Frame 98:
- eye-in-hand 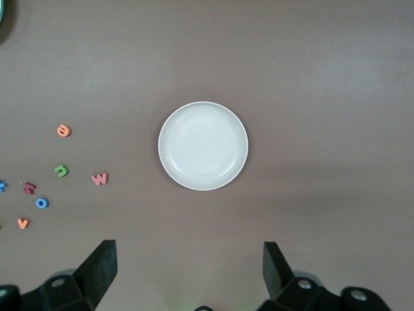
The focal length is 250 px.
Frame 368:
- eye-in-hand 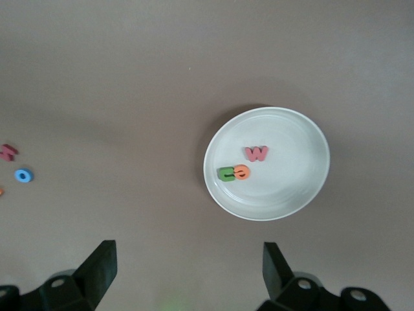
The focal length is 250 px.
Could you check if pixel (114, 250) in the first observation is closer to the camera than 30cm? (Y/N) Y.
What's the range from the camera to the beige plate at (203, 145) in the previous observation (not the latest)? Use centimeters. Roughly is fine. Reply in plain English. The scene depth at the beige plate at (203, 145) in the previous observation (not the latest) is 57cm.
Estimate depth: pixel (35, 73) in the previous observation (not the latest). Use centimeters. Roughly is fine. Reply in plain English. From where the picture was taken, pixel (35, 73) in the previous observation (not the latest) is about 54cm away.
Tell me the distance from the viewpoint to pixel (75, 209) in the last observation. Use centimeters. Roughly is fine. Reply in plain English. Judging by eye, pixel (75, 209) in the last observation is 46cm from the camera.
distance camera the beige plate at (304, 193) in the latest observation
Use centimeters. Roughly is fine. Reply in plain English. The range from the camera to the beige plate at (304, 193) in the latest observation is 42cm.
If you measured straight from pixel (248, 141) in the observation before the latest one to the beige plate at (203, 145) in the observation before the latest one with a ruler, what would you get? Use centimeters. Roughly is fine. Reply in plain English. The vector from pixel (248, 141) in the observation before the latest one to the beige plate at (203, 145) in the observation before the latest one has a length of 10cm.
